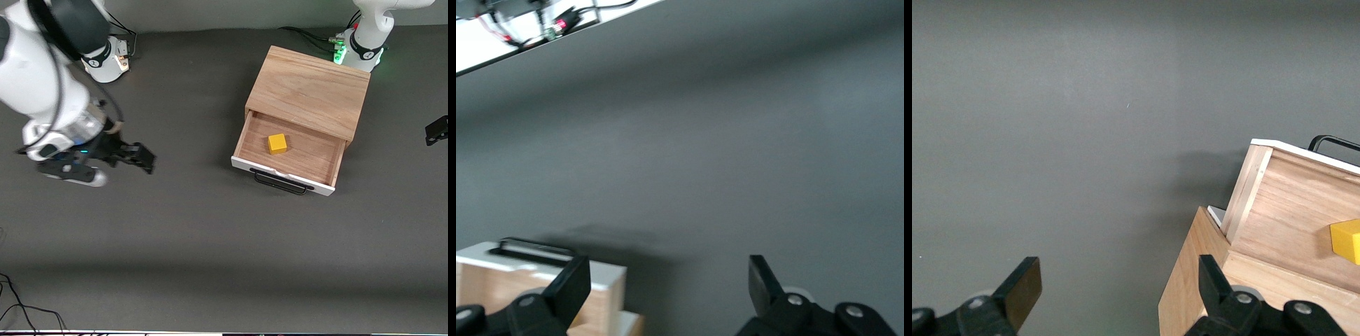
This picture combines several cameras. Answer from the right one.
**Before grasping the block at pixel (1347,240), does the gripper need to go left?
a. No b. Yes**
a

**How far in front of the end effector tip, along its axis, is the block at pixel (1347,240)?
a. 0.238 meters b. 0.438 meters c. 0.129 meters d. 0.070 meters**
a

